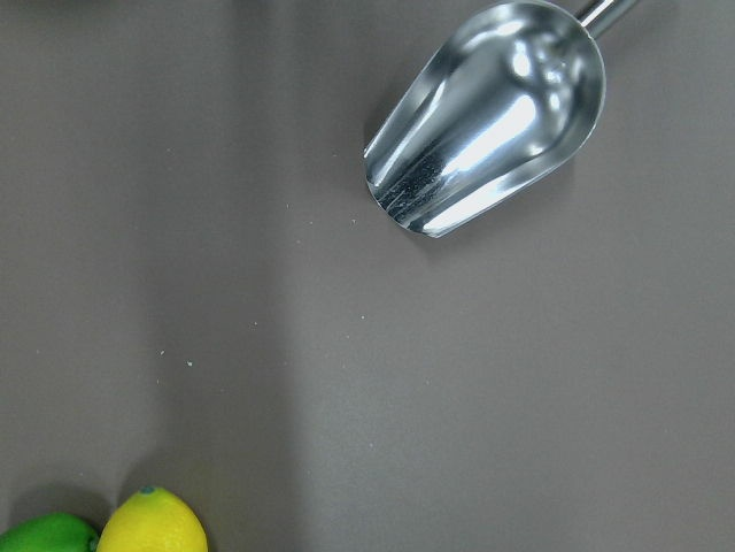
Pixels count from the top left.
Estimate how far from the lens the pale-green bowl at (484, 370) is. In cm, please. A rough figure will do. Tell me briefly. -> I can't see the pale-green bowl here.
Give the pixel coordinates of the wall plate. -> The camera can't see the wall plate from here.
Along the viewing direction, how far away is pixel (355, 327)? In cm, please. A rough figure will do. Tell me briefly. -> 35 cm from the camera.
